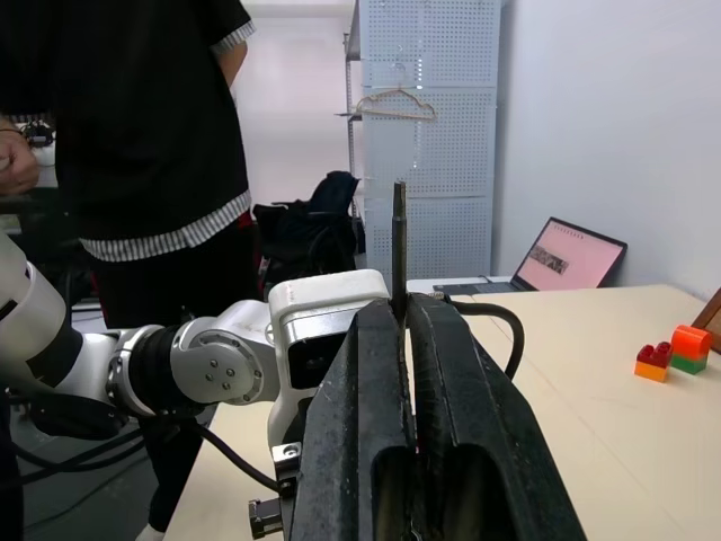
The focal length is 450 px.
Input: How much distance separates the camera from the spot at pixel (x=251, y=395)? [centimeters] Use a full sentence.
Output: In camera coordinates, the spot at pixel (x=251, y=395) has a depth of 28.2 cm.
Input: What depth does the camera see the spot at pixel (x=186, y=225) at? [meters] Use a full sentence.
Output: The camera sees the spot at pixel (x=186, y=225) at a depth of 0.879 m.
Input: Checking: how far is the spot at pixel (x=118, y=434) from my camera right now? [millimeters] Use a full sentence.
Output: The range from the camera to the spot at pixel (x=118, y=434) is 328 mm.
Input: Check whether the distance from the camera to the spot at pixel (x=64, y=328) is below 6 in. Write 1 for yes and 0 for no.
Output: 0
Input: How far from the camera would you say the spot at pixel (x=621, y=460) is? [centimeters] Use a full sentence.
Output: From where the picture was taken, the spot at pixel (x=621, y=460) is about 41.1 cm away.
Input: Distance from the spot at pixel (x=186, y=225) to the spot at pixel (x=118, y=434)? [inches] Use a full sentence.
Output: In the real scene, the spot at pixel (x=118, y=434) and the spot at pixel (x=186, y=225) are separated by 24.0 in, point to point.
